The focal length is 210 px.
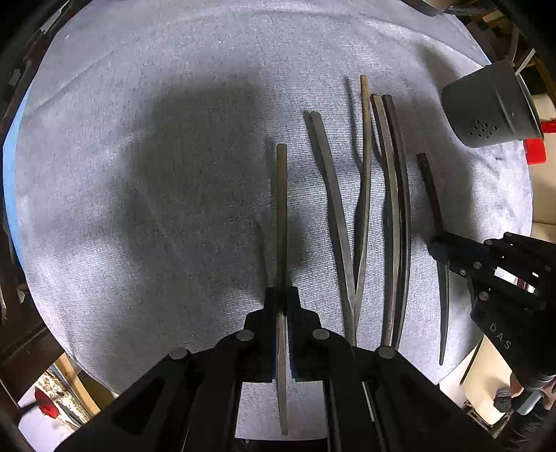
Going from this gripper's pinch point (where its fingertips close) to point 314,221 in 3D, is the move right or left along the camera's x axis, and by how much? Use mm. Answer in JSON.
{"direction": "right", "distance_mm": 23}

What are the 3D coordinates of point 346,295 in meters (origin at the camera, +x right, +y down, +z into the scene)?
(0.048, 0.039, 0.140)

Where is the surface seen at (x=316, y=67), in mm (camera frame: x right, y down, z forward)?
(28, -126, 117)

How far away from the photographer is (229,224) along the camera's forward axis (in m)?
0.13

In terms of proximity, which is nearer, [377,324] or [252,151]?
[252,151]

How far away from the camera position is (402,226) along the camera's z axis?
13.9 cm

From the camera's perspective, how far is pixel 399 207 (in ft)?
0.45

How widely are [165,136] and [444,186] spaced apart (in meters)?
0.22

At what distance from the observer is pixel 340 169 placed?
12.9cm

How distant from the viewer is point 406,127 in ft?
0.42

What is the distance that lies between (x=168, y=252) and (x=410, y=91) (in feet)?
0.75

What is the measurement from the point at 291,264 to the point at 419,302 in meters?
0.12

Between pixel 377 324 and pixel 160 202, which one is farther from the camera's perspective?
pixel 377 324

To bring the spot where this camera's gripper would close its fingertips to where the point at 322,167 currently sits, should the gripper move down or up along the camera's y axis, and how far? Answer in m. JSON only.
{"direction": "up", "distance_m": 0.080}

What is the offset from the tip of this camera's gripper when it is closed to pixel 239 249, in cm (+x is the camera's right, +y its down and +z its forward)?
(-2.3, -2.8, -0.1)

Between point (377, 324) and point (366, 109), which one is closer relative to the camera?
point (366, 109)

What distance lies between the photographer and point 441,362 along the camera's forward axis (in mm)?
170

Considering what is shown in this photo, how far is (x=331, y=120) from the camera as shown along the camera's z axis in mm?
125

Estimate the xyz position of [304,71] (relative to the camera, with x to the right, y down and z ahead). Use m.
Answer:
(0.019, -0.120, 0.117)

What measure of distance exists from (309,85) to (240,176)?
82 millimetres

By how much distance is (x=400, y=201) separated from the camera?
136 mm

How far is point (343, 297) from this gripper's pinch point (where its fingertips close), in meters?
0.05

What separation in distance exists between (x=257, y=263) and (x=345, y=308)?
0.07m

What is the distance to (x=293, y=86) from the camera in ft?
0.39

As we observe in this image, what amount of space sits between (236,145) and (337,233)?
3.32 inches
